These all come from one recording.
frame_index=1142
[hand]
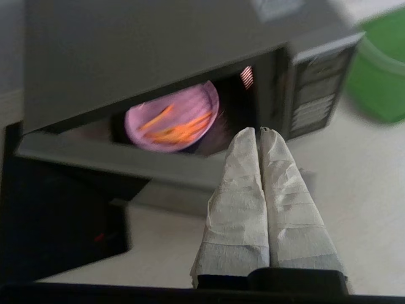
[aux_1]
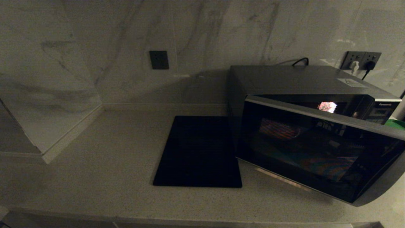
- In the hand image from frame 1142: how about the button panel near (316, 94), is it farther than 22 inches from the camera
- no
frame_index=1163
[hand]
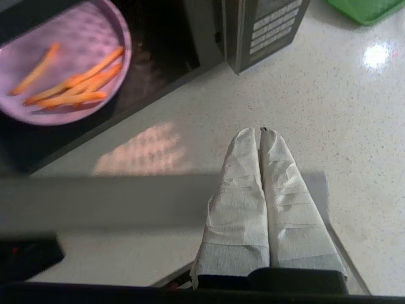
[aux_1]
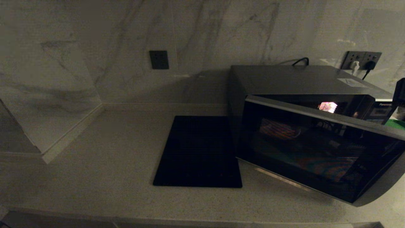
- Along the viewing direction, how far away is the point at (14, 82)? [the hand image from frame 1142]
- Along the camera's viewing axis, the point at (14, 82) is 28.4 inches out.
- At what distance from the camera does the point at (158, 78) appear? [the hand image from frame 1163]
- The point at (158, 78) appears at a camera distance of 16.3 inches.
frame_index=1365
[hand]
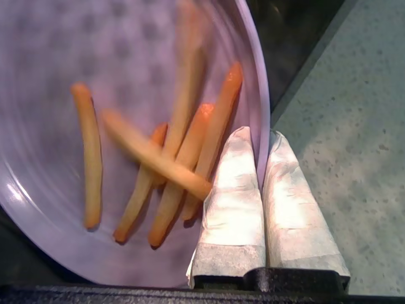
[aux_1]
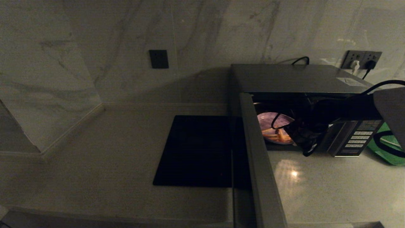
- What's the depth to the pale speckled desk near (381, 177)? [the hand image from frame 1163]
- The distance from the camera to the pale speckled desk near (381, 177) is 16.1 inches.
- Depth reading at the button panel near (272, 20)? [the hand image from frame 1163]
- The distance from the camera to the button panel near (272, 20) is 11.8 inches.
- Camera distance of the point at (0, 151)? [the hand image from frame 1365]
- The distance from the camera to the point at (0, 151) is 7.7 inches.
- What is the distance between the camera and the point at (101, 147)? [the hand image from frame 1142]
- The photo places the point at (101, 147) at a depth of 14.5 inches.
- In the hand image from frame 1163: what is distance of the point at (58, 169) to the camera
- The depth at the point at (58, 169) is 17.9 inches.
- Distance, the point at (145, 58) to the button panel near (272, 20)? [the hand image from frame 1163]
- From the point at (145, 58) to the button panel near (272, 20) it is 7.7 inches.
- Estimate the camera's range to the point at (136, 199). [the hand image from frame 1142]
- The depth of the point at (136, 199) is 22.6 inches.
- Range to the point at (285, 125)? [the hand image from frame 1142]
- Along the camera's viewing axis, the point at (285, 125) is 19.3 inches out.
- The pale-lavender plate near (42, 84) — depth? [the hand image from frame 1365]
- The pale-lavender plate near (42, 84) is at a depth of 7.5 inches.
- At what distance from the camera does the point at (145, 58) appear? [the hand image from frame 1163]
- The distance between the lens and the point at (145, 58) is 16.2 inches.
